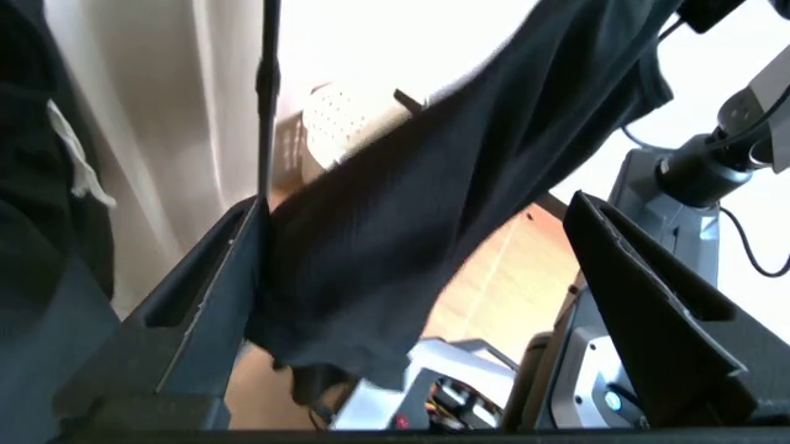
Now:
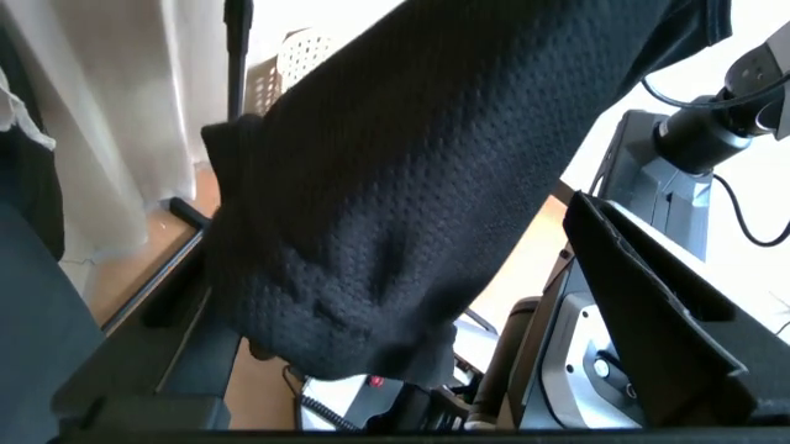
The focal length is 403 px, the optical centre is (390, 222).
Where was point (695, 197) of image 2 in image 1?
[702, 231]
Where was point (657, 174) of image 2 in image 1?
[661, 210]
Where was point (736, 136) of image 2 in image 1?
[734, 171]
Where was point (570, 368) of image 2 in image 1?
[579, 399]
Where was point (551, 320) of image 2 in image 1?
[560, 352]
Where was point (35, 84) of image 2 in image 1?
[98, 151]
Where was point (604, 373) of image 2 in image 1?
[616, 406]
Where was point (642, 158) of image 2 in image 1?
[646, 195]
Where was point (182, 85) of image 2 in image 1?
[218, 143]
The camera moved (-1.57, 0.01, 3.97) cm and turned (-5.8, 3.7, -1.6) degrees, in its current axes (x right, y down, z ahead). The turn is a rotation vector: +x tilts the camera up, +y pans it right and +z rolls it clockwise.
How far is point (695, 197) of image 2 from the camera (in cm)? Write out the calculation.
Match in image 1: (702, 231)
Lens distortion: small
With the camera's turn undone = (702, 231) rotated by (5.8, -3.7, 1.6) degrees = (663, 199)
Shift in x = 663 - 695 = -32 px
Pixels from centre = 663 - 390 = 273 px
Depth = (focal length * move right - pixels from centre * move ahead) / shift = (403 * (-1.57) - 273 * 3.97) / (-32) = (-632.71 - 1083.81) / (-32) = -1716.52 / (-32) = 53.6 cm
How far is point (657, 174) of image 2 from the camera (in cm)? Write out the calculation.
Match in image 1: (661, 210)
Lens distortion: small
With the camera's turn undone = (661, 210) rotated by (5.8, -3.7, 1.6) degrees = (627, 177)
Shift in x = 627 - 657 = -30 px
Pixels from centre = 627 - 390 = 237 px
Depth = (focal length * move right - pixels from centre * move ahead) / shift = (403 * (-1.57) - 237 * 3.97) / (-30) = (-632.71 - 940.89) / (-30) = -1573.6 / (-30) = 52.5 cm
